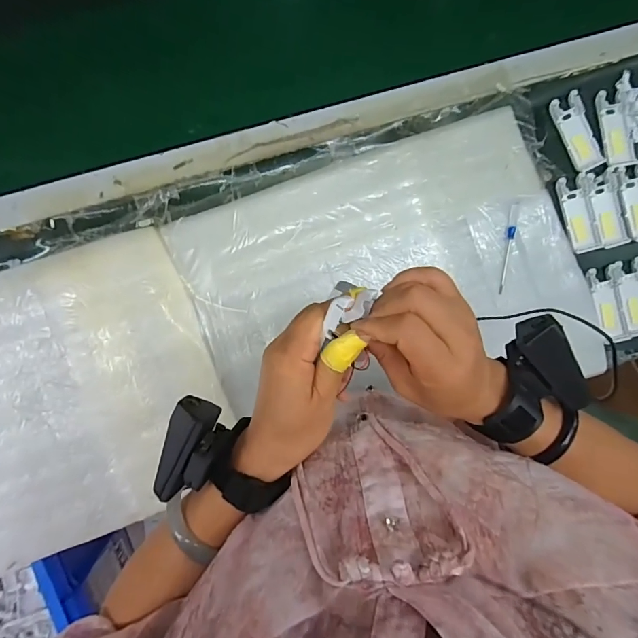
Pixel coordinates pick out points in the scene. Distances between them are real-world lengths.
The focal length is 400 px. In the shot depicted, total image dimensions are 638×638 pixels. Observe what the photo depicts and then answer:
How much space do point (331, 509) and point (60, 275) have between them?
44.4cm

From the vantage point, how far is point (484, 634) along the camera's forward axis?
19.0 cm

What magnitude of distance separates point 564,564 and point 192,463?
22.8 centimetres

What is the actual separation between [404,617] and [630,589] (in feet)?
0.352

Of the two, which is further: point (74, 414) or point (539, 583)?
point (74, 414)

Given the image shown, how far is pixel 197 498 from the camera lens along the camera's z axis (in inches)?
11.82

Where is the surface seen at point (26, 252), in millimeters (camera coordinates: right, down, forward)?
(-367, -84, 503)

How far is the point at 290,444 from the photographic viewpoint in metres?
0.275

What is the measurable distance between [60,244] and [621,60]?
2.579ft

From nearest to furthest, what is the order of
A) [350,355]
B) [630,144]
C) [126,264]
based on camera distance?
[350,355]
[126,264]
[630,144]

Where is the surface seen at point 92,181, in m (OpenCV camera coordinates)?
(-0.287, -0.174, 0.506)

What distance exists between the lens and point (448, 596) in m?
0.208

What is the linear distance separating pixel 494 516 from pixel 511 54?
590 mm

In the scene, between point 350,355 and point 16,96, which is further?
point 16,96

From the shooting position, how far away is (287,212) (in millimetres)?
525

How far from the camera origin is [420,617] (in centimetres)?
20.1

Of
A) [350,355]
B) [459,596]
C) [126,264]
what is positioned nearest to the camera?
[459,596]

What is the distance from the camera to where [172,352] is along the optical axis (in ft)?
1.691

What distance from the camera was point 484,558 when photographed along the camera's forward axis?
0.234 meters

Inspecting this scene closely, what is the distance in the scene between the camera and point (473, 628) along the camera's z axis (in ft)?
0.633

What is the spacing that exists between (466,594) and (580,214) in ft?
1.736

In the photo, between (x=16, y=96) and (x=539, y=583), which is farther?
(x=16, y=96)

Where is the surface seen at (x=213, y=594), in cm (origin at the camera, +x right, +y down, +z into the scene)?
(-6.0, 15.5, 23.0)
